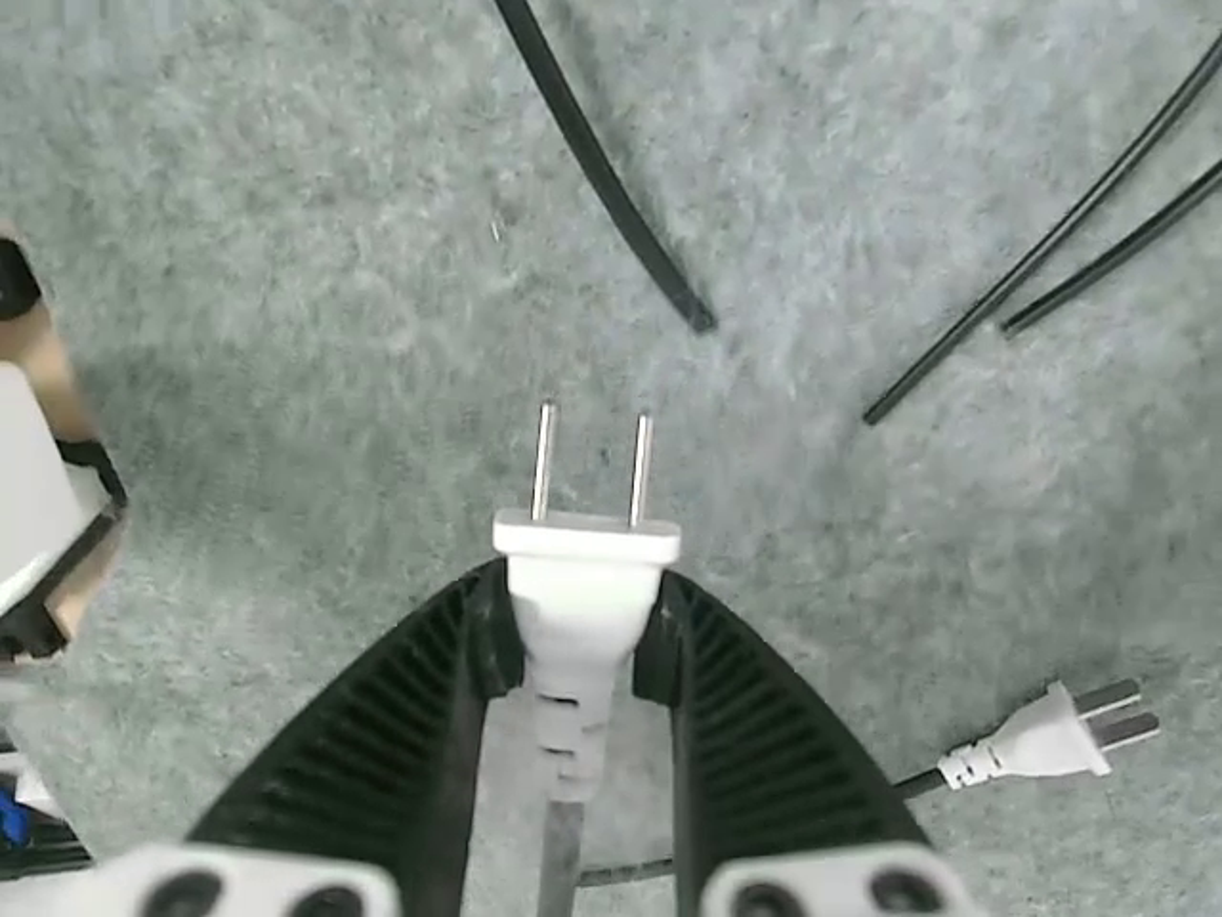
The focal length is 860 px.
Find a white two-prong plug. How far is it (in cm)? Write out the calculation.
Pixel: (583, 572)
Opposite edges: (515, 613), (659, 582)
Apparent size = sqrt((659 - 515)^2 + (613 - 582)^2) = 147 px
Real size ≈ 2.1 cm
Depth = focal length * real size / apparent size = 860 * 2.1 / 147 = 12.3 cm
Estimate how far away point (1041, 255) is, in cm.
17.1
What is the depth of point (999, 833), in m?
0.24
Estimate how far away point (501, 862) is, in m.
0.27
